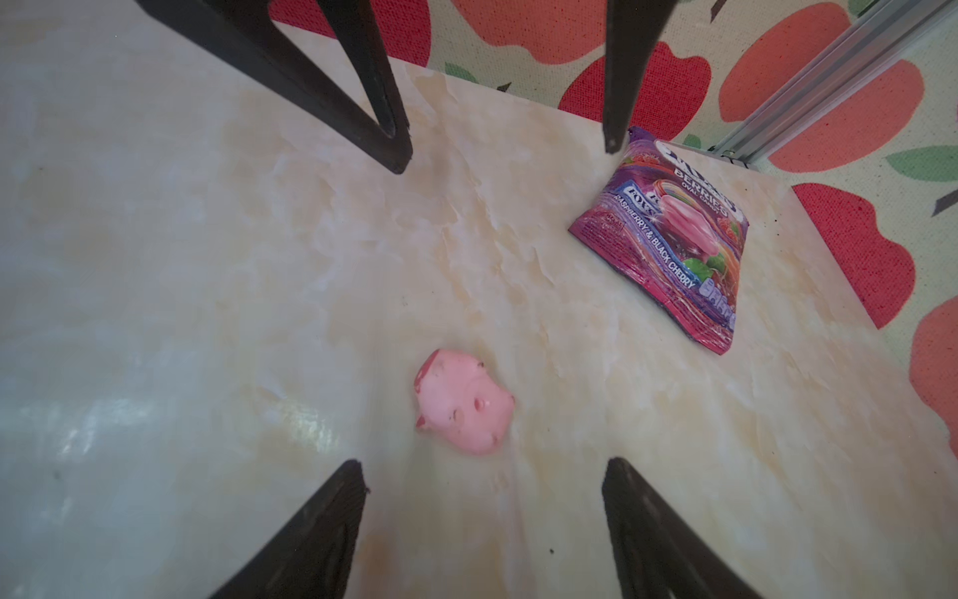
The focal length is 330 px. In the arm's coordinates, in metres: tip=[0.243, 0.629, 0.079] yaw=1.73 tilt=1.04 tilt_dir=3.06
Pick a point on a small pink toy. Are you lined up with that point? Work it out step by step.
Small pink toy: pixel (467, 408)
Going straight down, the gripper lands at: (429, 481)
Offset right in the picture ≈ 0.007 m
Offset up in the picture ≈ 0.023 m
Picture right, in the arm's axes = (cos(yaw), sin(yaw)) = (cos(1.73), sin(1.73)) = (-0.159, 0.987)
Picture up, in the arm's axes = (-sin(yaw), cos(yaw)) = (-0.987, -0.159)
Move = offset right * picture right + offset up * picture up = 0.007 * (-0.159, 0.987) + 0.023 * (-0.987, -0.159) = (-0.024, 0.003) m
Goal = tip + move = (0.243, 0.629) + (-0.024, 0.003) = (0.219, 0.632) m
Length of the move = sqrt((-0.024)^2 + 0.003^2) = 0.024 m
Lined up (within 0.02 m)? 0.024 >= 0.02, so no
